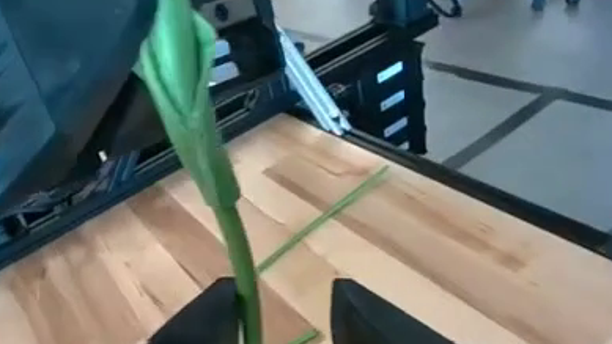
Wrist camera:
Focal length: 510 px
Give me the range from the camera to the spot at pixel (153, 16). (Unit: cm) Number only.
7.9
Compute the norm of the vector from the spot at pixel (296, 164) to the spot at pixel (213, 248). (Unit: cm) Number only.
14.1
Relative to the spot at pixel (213, 248), how far back does the spot at pixel (390, 47) sit in cm? Number only.
28.1
